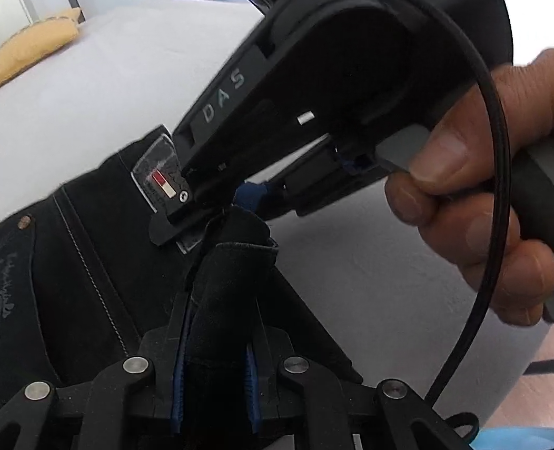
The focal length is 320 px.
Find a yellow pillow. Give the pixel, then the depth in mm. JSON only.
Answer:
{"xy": [24, 54], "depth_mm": 690}

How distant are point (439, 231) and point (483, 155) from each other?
0.090 feet

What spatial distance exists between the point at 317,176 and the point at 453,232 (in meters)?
0.077

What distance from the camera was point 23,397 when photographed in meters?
0.054

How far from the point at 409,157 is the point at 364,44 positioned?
1.48 inches

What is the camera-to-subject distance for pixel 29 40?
2.274ft

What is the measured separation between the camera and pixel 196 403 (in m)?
0.091

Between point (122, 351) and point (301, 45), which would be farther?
point (122, 351)

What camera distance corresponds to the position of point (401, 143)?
97 mm

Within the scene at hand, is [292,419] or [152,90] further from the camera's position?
[152,90]

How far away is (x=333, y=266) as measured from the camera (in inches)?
7.28

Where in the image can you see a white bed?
[66, 106]

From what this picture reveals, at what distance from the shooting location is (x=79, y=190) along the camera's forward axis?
203 mm

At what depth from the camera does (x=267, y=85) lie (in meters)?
0.081

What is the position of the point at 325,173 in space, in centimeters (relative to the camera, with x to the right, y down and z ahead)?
(2.3, -2.3, 14.9)

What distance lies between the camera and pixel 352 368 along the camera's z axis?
0.463 feet

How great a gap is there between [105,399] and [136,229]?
0.141 metres

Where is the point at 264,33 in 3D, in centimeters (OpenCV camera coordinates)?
(-0.2, -5.1, 7.6)

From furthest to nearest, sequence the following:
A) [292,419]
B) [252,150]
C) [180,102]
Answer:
[180,102] > [252,150] > [292,419]
